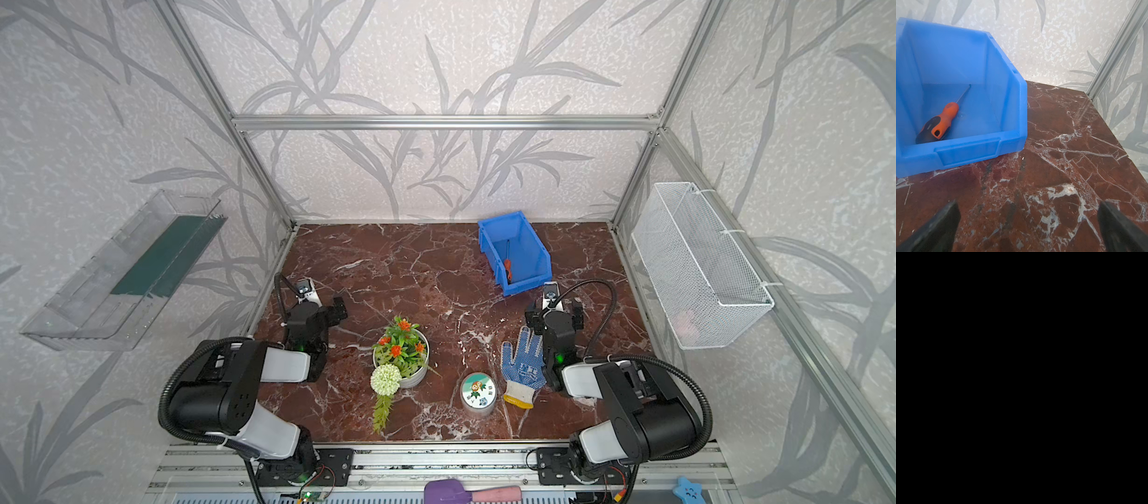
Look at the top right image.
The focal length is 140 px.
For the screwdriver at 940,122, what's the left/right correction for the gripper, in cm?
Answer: 12.5 cm left
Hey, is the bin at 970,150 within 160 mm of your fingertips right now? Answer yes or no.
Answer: yes
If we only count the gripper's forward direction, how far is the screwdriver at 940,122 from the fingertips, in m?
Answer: 0.128 m
